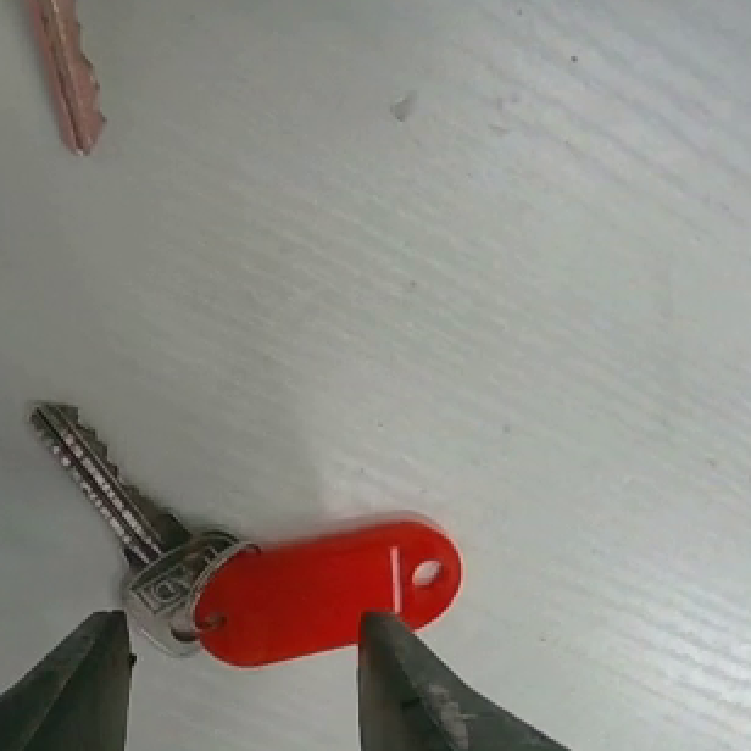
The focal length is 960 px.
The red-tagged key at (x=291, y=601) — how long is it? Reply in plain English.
4.8 cm, roughly.
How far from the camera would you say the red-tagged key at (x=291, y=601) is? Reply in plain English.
About 16.6 cm.
